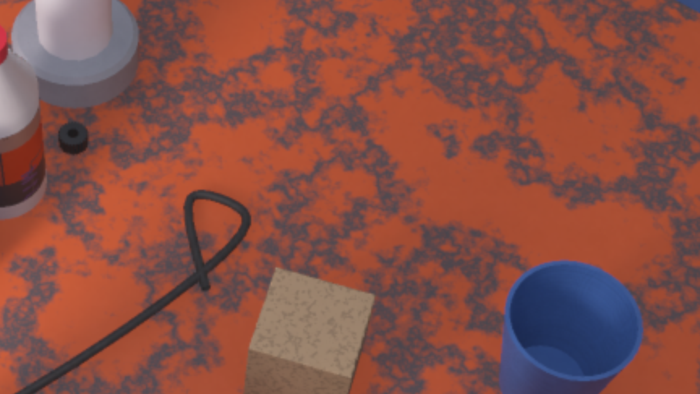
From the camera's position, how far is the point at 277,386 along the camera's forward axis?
1.01 metres

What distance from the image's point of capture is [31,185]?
1076mm

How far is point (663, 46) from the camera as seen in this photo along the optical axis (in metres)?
1.24

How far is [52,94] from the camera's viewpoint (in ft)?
3.72
